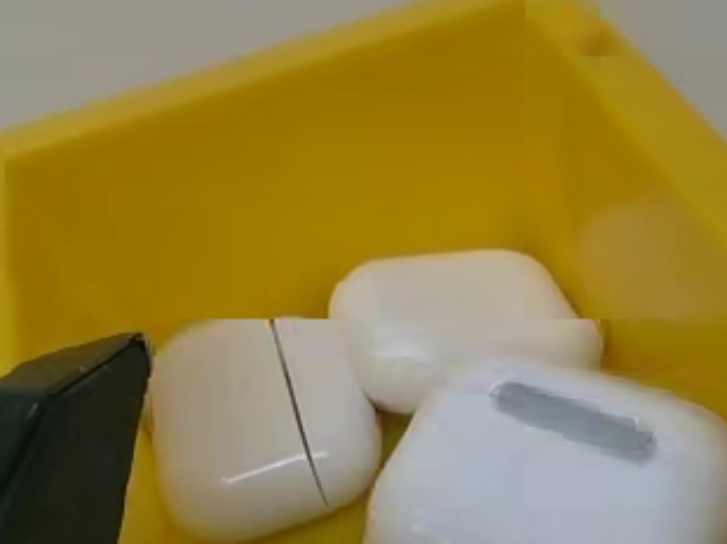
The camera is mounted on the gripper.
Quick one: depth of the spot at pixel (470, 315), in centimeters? Approx. 17.5 centimeters
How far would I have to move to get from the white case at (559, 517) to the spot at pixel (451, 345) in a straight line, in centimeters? Approx. 4.8 centimeters
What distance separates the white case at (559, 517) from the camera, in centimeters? Approx. 12.9 centimeters
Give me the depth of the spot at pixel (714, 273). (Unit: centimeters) Approx. 12.7 centimeters
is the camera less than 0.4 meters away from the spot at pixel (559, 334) Yes
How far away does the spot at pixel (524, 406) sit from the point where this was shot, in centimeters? Approx. 14.4 centimeters
